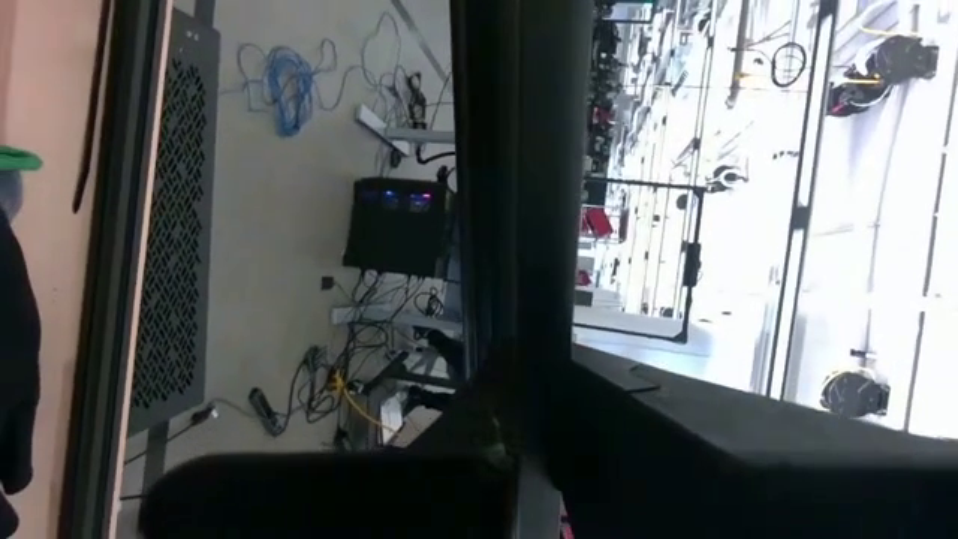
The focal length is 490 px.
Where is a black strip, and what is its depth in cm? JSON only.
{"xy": [135, 72], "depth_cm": 31.4}
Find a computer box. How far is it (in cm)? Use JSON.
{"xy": [400, 222], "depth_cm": 240.8}
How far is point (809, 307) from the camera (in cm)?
330.2
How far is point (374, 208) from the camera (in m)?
2.436
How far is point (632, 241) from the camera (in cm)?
351.4
